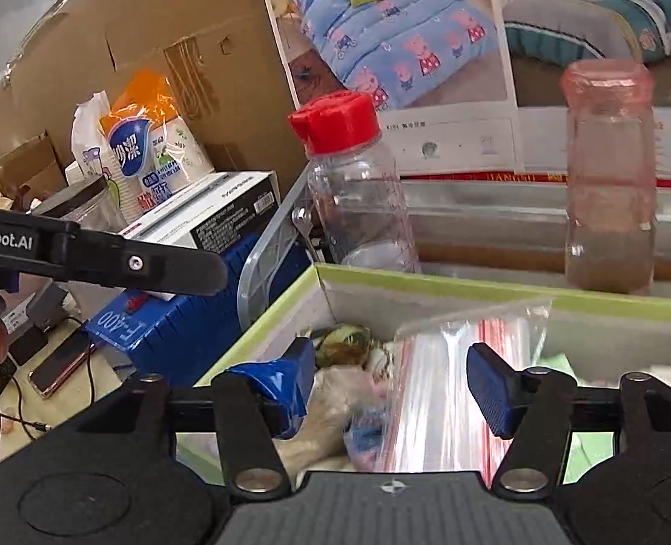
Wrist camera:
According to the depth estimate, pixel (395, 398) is 21.2 centimetres from the camera.
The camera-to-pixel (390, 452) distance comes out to 19.3 centimetres.
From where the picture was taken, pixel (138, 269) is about 14.4 centimetres away.
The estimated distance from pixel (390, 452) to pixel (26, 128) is 110.8 centimetres.
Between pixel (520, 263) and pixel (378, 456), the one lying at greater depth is pixel (520, 263).
